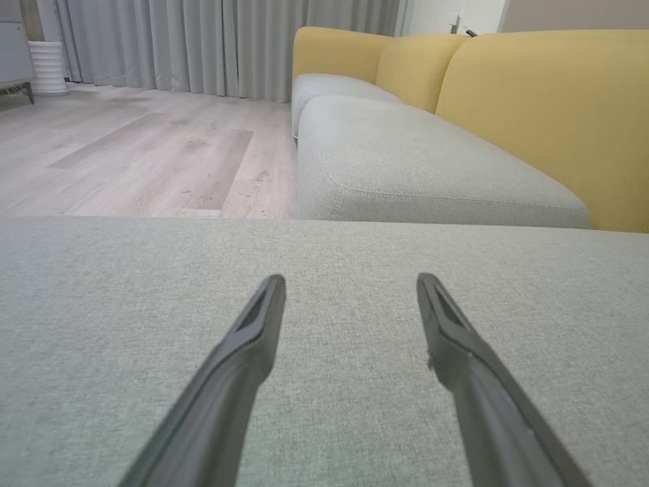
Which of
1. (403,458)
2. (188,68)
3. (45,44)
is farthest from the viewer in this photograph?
(188,68)

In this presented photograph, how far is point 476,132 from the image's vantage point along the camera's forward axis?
3.719ft

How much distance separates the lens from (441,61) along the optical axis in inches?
57.00

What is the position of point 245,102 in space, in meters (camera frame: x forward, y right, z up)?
(3.079, -0.705, 1.270)

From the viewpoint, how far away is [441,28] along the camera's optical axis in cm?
212.8

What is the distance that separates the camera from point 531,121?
0.865 metres

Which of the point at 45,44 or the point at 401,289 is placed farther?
the point at 45,44

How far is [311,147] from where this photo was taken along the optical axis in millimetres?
818

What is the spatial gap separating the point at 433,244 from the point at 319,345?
0.176 m

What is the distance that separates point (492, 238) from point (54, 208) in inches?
49.55

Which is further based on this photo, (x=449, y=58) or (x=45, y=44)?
(x=45, y=44)

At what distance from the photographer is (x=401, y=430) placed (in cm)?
14.3

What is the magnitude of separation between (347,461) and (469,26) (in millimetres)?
2251

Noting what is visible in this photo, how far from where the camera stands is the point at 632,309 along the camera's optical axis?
23.2 centimetres

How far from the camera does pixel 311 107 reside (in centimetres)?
126.3

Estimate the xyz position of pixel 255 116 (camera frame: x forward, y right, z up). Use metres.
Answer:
(2.599, -0.519, 0.966)

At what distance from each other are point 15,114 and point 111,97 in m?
0.811

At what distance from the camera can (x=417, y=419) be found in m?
0.148

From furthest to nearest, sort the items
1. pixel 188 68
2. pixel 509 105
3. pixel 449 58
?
pixel 188 68 → pixel 449 58 → pixel 509 105

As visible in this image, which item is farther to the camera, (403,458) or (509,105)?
(509,105)

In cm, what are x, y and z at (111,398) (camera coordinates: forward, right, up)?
(15.0, -9.6, -7.0)

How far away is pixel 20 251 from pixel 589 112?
38.07 inches

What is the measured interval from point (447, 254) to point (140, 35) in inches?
144.62
